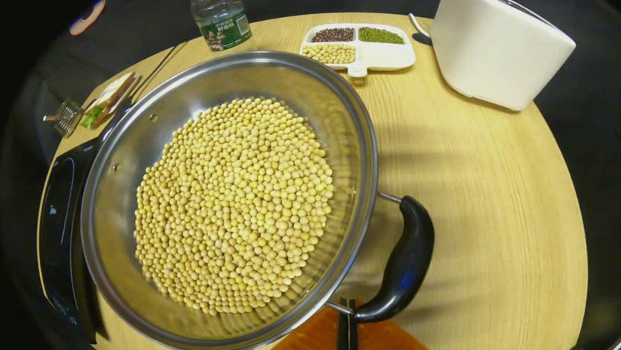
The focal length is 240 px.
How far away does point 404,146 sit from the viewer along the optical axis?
0.182 meters

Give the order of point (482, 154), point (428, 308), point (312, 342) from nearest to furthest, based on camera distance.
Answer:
point (312, 342) < point (428, 308) < point (482, 154)

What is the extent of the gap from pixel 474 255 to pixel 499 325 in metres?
0.073

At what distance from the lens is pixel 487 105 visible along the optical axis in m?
0.193

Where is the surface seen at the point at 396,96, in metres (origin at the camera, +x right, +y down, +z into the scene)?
(0.080, -0.089, 0.209)

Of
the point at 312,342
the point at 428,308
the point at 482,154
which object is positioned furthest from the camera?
the point at 482,154

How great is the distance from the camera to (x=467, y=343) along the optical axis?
100mm

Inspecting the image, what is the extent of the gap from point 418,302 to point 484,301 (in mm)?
55

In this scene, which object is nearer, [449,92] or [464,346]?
[464,346]

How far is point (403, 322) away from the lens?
121 millimetres

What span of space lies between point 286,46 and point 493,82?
26.2 cm

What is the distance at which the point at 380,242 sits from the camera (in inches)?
5.99

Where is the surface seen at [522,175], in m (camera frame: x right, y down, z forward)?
(0.187, -0.007, 0.150)

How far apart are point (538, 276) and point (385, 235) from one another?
14.4 centimetres

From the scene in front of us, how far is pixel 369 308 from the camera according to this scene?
9.6cm

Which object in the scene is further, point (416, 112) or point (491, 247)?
point (416, 112)

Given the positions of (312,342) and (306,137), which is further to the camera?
(306,137)

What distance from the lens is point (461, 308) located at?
115 mm

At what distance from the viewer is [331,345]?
0.078 m

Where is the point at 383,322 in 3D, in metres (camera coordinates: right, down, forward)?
(0.034, 0.084, 0.093)

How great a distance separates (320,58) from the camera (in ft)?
0.808

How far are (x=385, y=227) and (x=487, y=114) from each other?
176 mm

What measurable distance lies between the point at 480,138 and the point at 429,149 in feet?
0.191
